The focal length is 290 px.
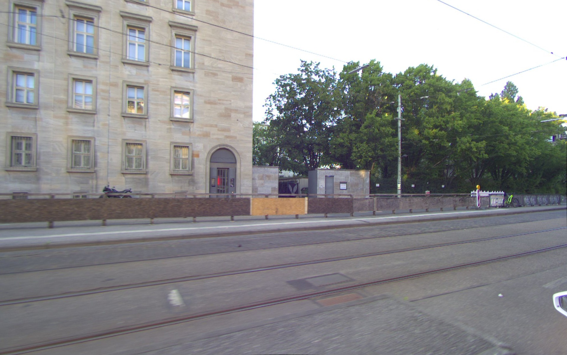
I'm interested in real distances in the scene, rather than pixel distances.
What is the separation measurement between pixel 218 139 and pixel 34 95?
12.5 meters

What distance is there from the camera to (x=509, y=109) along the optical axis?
111ft

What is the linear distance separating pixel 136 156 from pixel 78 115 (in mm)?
4545

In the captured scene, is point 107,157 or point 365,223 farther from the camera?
point 107,157

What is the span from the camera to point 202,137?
933 inches

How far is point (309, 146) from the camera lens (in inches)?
1367

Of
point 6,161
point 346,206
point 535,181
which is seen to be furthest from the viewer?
point 535,181

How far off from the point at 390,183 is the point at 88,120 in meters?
28.6

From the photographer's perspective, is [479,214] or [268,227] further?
[479,214]

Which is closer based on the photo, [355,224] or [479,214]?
[355,224]

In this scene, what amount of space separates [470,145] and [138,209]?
3052 cm

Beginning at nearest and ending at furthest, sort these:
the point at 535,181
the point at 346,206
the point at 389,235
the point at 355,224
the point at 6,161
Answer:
the point at 389,235 → the point at 355,224 → the point at 346,206 → the point at 6,161 → the point at 535,181

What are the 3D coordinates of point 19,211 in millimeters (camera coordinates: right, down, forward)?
(-7943, 925, 8666)

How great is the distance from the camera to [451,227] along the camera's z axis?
33.8 ft

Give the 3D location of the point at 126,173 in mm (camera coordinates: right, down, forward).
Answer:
(-11865, -435, 21729)

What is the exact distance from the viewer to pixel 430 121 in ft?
97.2

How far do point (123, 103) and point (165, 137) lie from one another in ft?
12.2

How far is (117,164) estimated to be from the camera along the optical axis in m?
21.5

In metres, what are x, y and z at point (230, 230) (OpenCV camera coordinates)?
(-1.68, 1.49, 8.83)

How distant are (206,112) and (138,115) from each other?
201 inches

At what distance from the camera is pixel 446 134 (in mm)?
34374

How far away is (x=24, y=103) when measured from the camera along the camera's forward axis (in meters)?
19.5

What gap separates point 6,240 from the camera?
22.2 feet
